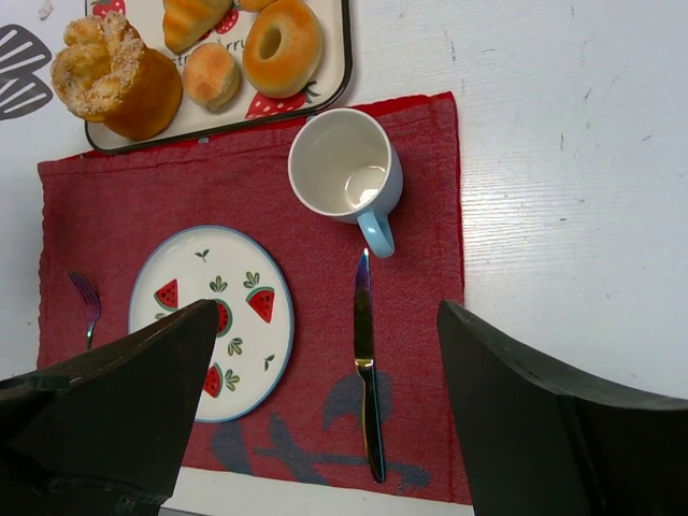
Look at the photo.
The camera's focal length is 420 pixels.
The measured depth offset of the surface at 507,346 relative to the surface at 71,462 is 3 cm.
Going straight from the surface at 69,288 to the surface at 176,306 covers 17 cm.
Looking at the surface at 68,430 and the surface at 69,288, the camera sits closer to the surface at 68,430.
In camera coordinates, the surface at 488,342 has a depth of 11 cm.
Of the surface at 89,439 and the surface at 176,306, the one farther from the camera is the surface at 176,306.
